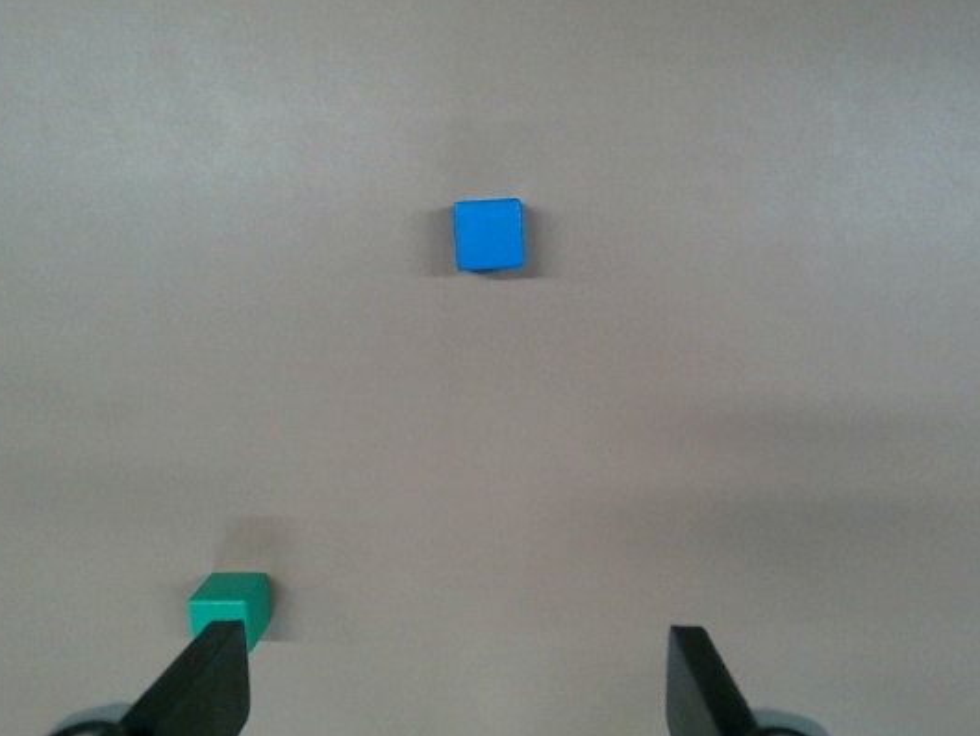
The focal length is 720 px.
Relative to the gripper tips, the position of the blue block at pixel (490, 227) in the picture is higher.
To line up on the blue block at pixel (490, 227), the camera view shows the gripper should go up.
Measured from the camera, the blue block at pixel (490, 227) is 521 mm away.
